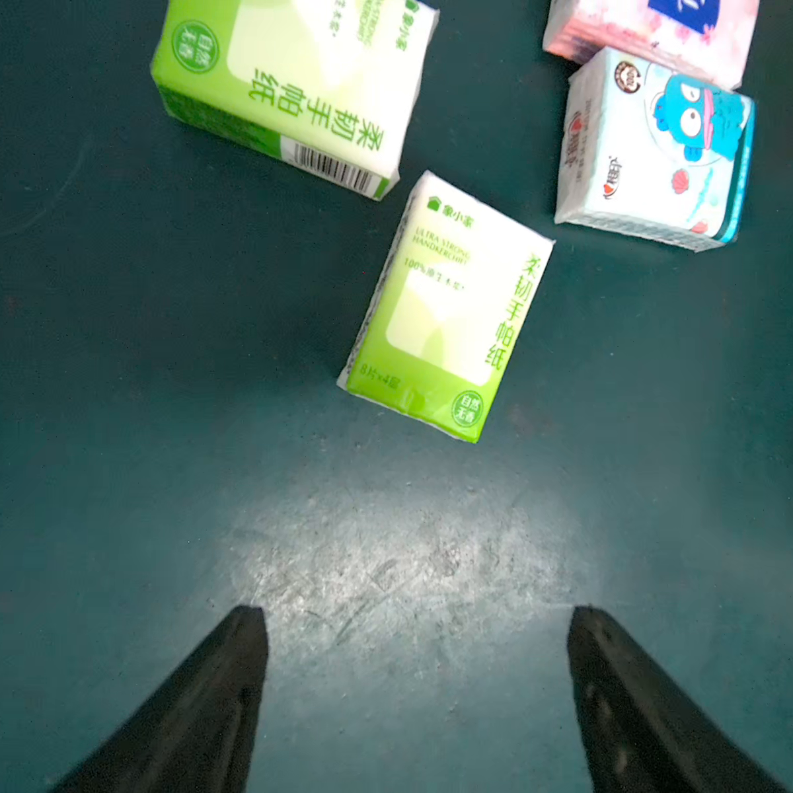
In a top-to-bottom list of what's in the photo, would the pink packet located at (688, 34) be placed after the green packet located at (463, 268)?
no

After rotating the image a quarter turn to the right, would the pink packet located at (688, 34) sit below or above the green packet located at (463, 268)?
below

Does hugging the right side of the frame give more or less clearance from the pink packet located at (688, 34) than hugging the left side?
less

